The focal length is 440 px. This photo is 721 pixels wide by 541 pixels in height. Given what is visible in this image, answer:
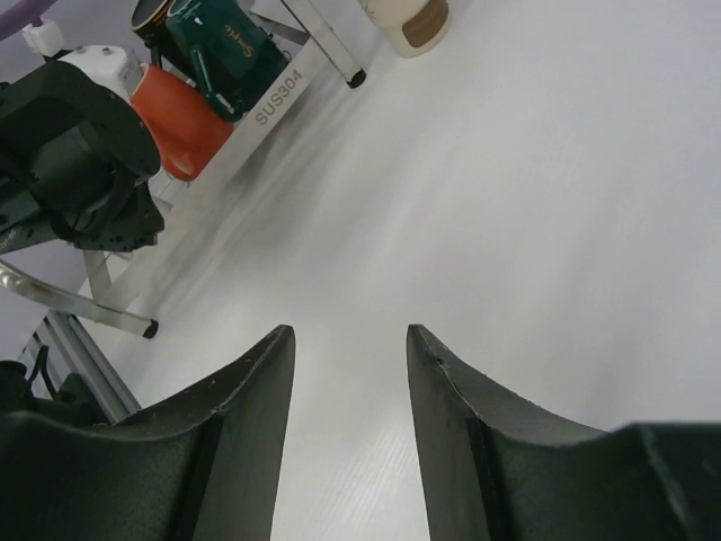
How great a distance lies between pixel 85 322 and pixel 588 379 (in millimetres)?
664

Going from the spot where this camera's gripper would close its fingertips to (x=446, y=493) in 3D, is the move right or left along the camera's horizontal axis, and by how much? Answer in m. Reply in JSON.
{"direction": "right", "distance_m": 0.021}

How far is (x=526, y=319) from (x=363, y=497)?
0.530 ft

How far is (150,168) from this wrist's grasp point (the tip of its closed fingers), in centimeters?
18.0

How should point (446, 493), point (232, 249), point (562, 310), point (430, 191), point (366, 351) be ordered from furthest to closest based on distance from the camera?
point (232, 249)
point (430, 191)
point (366, 351)
point (562, 310)
point (446, 493)

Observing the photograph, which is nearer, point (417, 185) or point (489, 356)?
point (489, 356)

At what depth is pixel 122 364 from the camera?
0.539 meters

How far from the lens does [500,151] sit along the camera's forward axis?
0.345 meters

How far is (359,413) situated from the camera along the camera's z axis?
32.5 cm

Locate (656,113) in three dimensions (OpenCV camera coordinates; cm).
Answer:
(19.4, -10.6, 28.6)

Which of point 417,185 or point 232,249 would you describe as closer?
point 417,185

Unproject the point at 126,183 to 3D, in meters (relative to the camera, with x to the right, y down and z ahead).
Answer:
(-0.135, -0.053, 0.254)

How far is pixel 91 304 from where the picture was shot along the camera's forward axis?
46.6 cm

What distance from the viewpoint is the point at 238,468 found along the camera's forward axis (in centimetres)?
7.8

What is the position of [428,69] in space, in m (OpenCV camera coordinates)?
(0.067, -0.202, 0.432)

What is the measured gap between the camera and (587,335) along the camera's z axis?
0.258m

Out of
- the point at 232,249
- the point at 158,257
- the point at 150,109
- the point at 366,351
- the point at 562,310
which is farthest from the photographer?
the point at 232,249

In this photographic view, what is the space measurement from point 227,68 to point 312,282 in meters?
0.238

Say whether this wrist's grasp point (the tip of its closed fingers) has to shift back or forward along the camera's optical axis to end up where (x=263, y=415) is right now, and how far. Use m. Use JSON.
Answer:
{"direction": "back", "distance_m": 0.050}

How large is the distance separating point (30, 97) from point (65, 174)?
0.040 meters

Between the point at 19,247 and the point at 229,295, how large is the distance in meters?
0.222

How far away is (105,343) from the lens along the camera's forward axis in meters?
0.583

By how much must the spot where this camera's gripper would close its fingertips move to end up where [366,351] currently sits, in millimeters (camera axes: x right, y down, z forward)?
(9, 39, 194)

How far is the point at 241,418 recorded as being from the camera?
81 millimetres

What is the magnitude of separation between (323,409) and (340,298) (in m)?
0.093

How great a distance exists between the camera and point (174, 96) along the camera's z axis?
44.6cm

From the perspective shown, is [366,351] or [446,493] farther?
[366,351]
